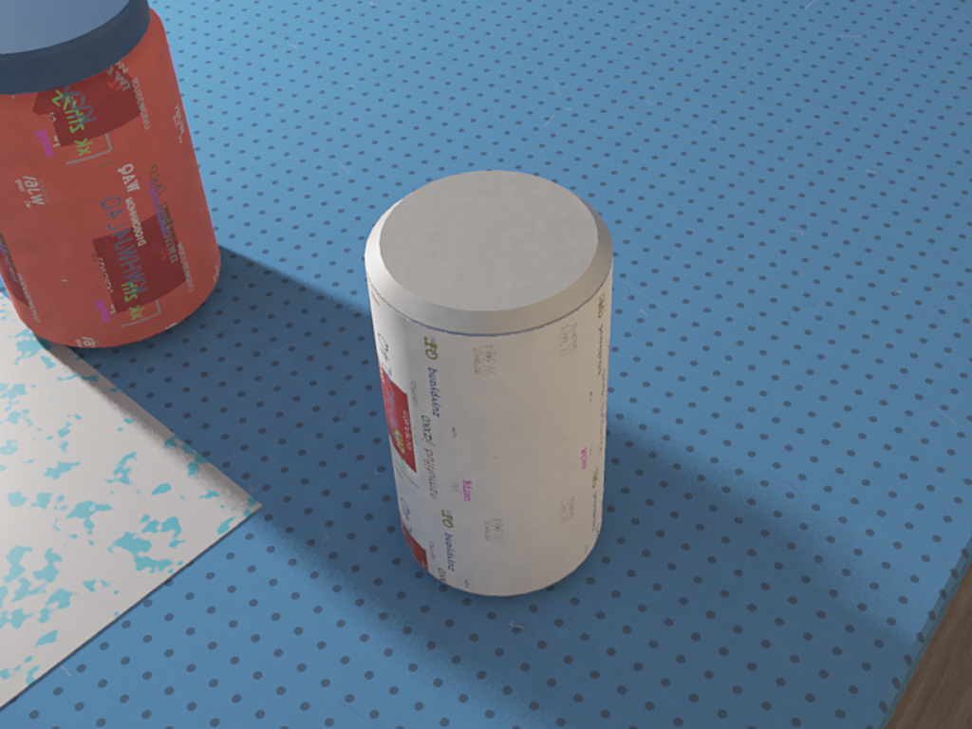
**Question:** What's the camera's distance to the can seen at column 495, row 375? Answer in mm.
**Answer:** about 326 millimeters

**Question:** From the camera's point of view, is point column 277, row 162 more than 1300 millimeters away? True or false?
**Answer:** false

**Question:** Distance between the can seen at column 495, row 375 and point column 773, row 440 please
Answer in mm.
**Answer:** about 154 millimeters

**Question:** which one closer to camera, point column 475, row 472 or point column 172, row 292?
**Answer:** point column 475, row 472

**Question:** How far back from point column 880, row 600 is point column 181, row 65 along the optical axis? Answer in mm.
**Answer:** about 234 millimeters

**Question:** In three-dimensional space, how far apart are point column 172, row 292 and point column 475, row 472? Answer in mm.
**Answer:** about 178 millimeters

